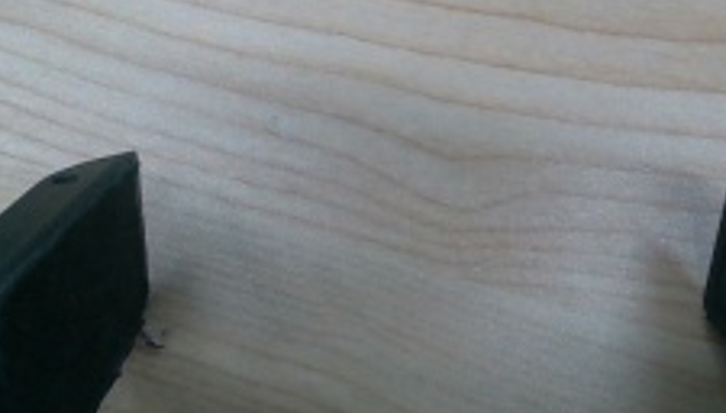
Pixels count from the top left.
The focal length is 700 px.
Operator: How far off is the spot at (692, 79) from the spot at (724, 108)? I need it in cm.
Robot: 0.7cm
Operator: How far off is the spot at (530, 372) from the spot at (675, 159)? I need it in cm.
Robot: 4.4cm
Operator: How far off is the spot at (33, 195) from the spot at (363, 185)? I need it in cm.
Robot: 5.1cm
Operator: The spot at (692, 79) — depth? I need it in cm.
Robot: 12.1cm
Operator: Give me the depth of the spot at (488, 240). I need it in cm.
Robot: 11.0cm
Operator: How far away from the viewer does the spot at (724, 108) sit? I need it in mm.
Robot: 119mm
